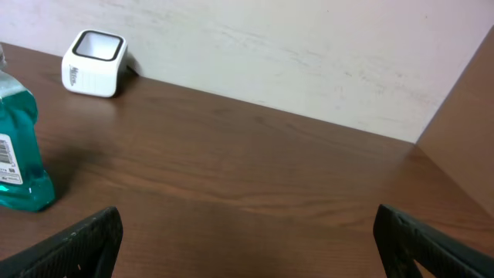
What is the remaining forward travel for the fingers to reach the bottle? Tell me briefly.
The approach-axis offset between the TCP and the bottle is 112 mm.

Left or right: which way must the jaws travel to line up with the bottle? Tell me briefly.
Horizontally, the bottle is offset from the gripper to the left.

